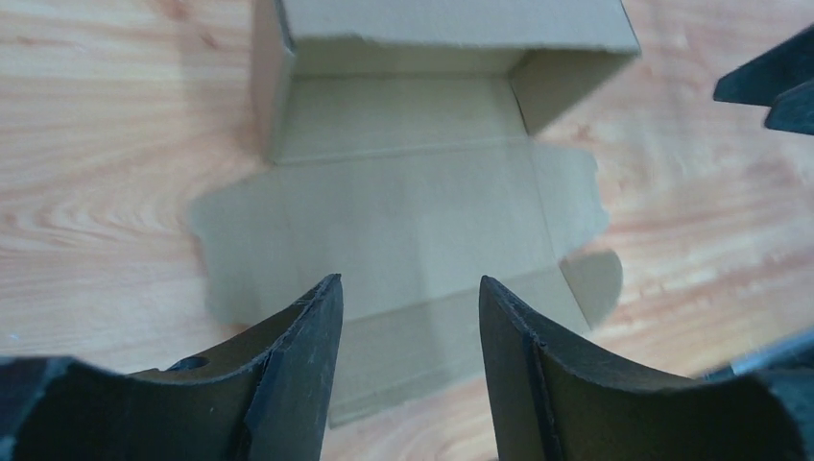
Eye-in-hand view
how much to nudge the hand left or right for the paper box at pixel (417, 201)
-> 3 millimeters to the right.
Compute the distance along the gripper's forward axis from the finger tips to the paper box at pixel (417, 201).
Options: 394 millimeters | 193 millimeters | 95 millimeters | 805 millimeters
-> 95 millimeters
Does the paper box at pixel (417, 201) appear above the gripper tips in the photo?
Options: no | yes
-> yes
